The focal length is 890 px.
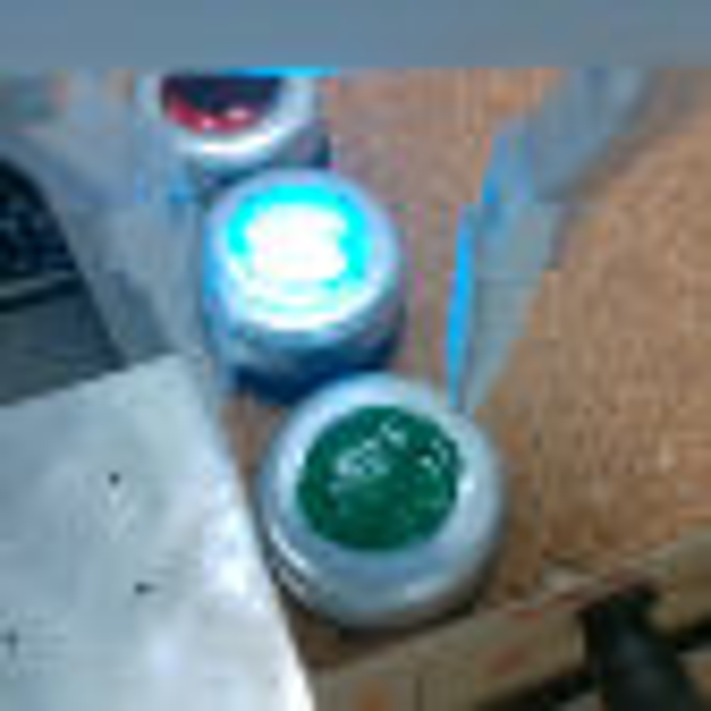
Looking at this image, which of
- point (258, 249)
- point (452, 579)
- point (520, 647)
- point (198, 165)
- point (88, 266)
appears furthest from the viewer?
point (88, 266)

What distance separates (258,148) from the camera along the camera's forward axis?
29.0cm

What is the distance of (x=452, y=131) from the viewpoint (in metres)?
0.336

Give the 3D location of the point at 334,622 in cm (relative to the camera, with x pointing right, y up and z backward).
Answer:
(-0.8, -7.4, -24.9)

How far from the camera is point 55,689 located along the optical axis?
651mm

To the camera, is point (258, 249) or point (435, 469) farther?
point (258, 249)

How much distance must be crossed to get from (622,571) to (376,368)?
95mm

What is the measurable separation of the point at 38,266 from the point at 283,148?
145.9 centimetres

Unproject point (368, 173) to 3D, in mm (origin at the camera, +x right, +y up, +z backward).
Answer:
(1, 67, -327)

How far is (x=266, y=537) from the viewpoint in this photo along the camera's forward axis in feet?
0.767

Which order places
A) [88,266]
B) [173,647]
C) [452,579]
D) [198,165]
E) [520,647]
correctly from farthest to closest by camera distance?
1. [88,266]
2. [173,647]
3. [520,647]
4. [198,165]
5. [452,579]

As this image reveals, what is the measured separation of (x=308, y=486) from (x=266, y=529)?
0.63 inches

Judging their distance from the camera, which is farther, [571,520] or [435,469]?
[571,520]

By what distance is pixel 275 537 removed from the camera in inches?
9.01

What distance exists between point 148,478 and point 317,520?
0.537 metres

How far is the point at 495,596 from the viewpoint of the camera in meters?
0.253

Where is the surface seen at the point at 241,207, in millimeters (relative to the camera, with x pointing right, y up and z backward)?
(-37, 45, -269)

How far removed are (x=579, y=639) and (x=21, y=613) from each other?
1.542 ft

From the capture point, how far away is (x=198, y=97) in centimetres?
29.3

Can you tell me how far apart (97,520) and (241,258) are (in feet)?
1.691

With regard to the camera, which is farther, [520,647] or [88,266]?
[88,266]

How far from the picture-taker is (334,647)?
9.74 inches

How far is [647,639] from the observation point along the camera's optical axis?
304 mm
